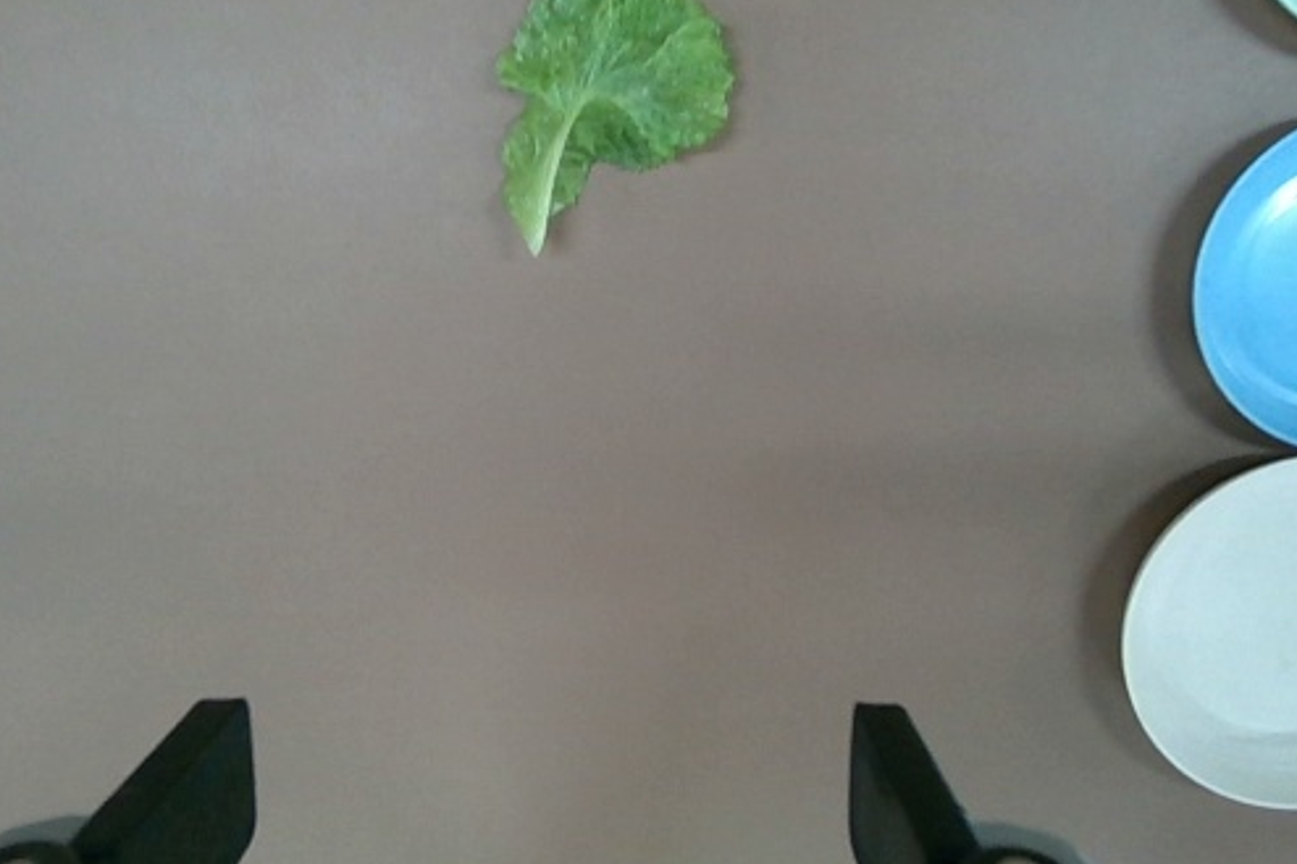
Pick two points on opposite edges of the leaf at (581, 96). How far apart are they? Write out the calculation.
Real size ≈ 13.8 cm
Endpoints: (504, 147), (708, 13)
Size in the image = √((708 - 504)² + (147 - 13)²) = 244 px
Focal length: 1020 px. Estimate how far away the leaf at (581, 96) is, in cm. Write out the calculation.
Distance = focal length × real size / size in the image = 1020 × 13.8 / 244 = 57.7 cm
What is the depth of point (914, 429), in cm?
61.6
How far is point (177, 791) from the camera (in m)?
0.126
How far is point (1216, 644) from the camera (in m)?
0.624
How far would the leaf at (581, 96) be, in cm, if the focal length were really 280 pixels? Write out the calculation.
Distance = focal length × real size / size in the image = 280 × 13.8 / 244 = 15.8 cm
